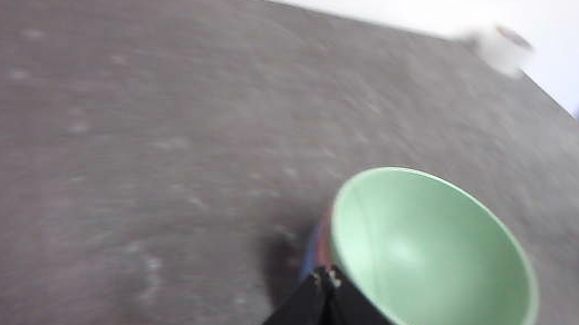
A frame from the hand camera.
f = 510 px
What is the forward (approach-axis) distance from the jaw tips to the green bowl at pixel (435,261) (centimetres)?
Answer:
25 centimetres
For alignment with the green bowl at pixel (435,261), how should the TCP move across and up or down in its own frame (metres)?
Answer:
right by 0.09 metres, then down by 0.14 metres
